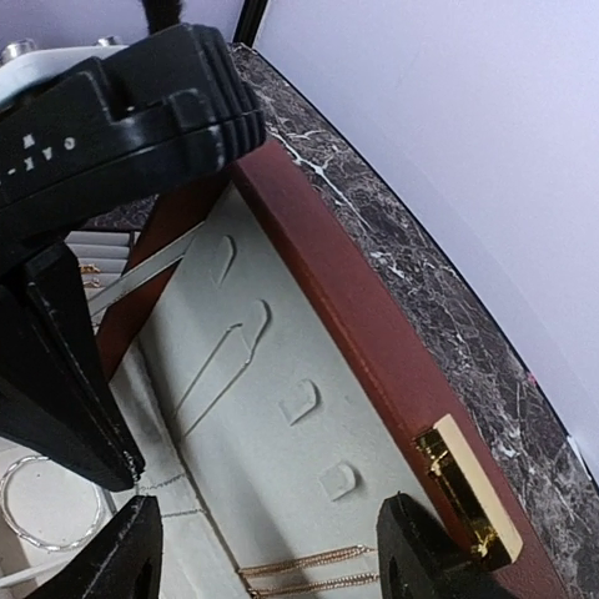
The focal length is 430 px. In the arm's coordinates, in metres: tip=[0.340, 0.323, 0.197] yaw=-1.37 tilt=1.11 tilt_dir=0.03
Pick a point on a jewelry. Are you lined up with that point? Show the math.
Jewelry: pixel (51, 548)
Going straight down, the gripper lands at: (205, 539)
Error right in the picture ~ -0.078 m
Error up in the picture ~ -0.013 m
Picture right, in the arm's axes = (cos(yaw), sin(yaw)) = (cos(-1.37), sin(-1.37)) = (0.199, -0.980)
Picture up, in the arm's axes = (-sin(yaw), cos(yaw)) = (0.980, 0.199)
Move = error right * picture right + error up * picture up = -0.078 * (0.199, -0.980) + (-0.013) * (0.980, 0.199) = (-0.028, 0.074) m
New position = tip + move = (0.340, 0.323) + (-0.028, 0.074) = (0.312, 0.397) m
Distance to move = sqrt((-0.028)**2 + 0.074**2) = 0.079 m
Lined up (within 0.02 m)? 0.079 >= 0.02, so no
